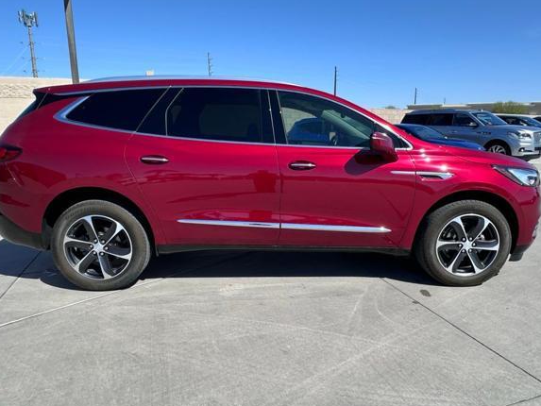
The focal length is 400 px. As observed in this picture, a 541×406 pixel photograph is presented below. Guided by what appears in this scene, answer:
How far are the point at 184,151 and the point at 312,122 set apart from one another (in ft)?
3.79

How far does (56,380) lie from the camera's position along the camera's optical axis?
8.04 ft

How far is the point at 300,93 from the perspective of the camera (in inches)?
143

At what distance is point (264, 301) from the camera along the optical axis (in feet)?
11.3

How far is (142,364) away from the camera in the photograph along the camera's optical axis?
2.60 meters

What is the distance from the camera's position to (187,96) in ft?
11.8

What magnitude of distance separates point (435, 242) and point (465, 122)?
12004 mm

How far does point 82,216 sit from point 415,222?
9.67 ft

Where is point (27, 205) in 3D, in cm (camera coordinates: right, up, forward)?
(-211, -2, 352)

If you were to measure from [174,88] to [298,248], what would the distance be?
72.1 inches

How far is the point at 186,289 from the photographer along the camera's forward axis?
145 inches

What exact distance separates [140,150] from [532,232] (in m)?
3.64

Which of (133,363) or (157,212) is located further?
(157,212)

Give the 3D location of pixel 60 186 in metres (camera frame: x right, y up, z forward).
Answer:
(-1.79, 0.14, 3.45)

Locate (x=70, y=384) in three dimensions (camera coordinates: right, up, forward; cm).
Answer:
(-120, -109, 241)

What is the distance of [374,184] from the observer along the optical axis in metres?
3.43

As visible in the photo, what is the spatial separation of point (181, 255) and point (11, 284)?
166 cm

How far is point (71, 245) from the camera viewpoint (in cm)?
355

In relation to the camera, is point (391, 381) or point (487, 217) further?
point (487, 217)

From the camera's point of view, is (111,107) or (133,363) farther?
(111,107)

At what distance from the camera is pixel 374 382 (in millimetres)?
2412
